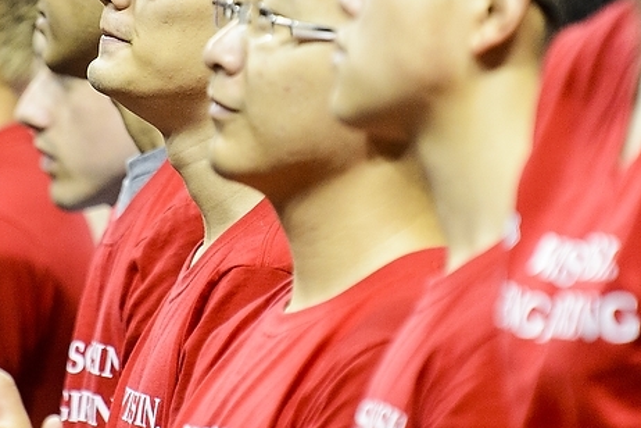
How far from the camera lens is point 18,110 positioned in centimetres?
696

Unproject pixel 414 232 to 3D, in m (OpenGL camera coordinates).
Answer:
(0.12, -0.02, -5.05)

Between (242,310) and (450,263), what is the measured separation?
1022mm

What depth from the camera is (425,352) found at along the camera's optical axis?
13.9ft

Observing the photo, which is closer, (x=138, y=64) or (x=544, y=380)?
(x=544, y=380)

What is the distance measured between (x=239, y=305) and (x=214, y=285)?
0.36 ft

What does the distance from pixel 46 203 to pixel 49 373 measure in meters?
0.32

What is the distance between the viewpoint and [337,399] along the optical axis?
15.4 ft

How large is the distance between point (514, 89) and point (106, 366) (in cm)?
188

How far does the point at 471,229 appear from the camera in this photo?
4.47 metres

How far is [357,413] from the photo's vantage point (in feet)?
14.6

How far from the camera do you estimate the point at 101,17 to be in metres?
6.17

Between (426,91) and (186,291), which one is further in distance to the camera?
(186,291)

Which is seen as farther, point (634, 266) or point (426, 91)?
point (426, 91)

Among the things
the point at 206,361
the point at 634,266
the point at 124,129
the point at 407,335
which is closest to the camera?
the point at 634,266

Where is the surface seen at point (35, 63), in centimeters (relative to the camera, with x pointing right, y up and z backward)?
(-56, 30, -758)

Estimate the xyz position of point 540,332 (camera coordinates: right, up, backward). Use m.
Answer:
(0.21, -0.12, -3.77)

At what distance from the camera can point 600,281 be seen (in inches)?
144

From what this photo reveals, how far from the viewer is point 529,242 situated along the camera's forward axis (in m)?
3.92

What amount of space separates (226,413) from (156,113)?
3.49 ft

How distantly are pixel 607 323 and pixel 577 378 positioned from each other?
0.07 meters

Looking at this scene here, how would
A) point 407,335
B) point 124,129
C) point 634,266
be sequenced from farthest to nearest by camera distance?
1. point 124,129
2. point 407,335
3. point 634,266

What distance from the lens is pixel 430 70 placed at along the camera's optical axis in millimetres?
4435
